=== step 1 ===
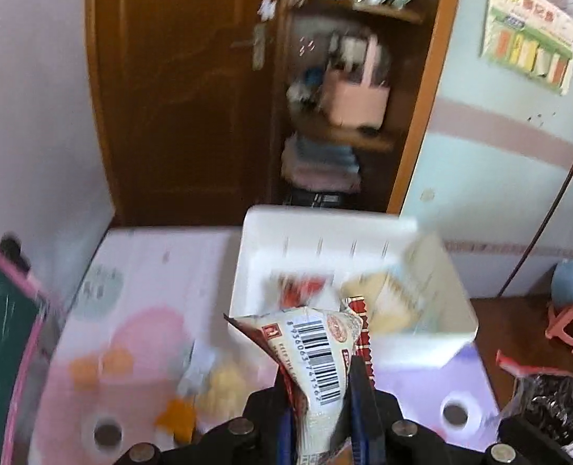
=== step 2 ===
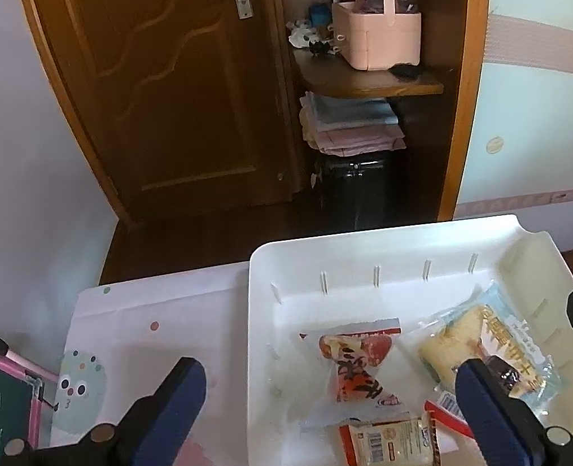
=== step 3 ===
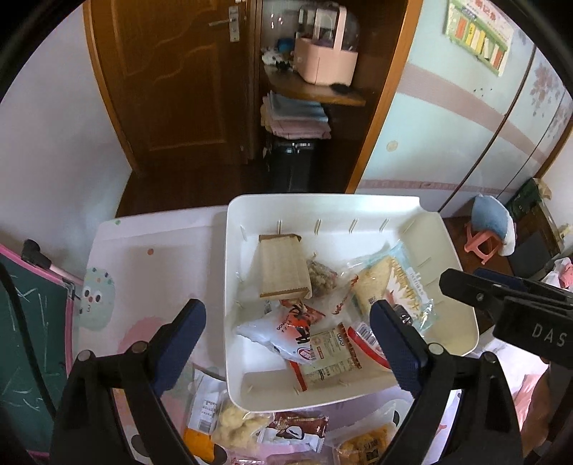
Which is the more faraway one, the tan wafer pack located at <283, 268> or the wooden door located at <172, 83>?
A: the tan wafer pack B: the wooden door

B

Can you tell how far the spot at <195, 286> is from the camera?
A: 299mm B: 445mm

A

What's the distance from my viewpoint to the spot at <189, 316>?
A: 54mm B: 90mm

B

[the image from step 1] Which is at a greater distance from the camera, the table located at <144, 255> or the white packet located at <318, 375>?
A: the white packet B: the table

B

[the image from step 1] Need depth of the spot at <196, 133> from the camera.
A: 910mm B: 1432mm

B

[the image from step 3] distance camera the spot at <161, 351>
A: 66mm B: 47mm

A

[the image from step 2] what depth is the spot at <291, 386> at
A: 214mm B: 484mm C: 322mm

C

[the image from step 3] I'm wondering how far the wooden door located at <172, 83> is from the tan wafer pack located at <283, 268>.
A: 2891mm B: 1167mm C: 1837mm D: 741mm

B

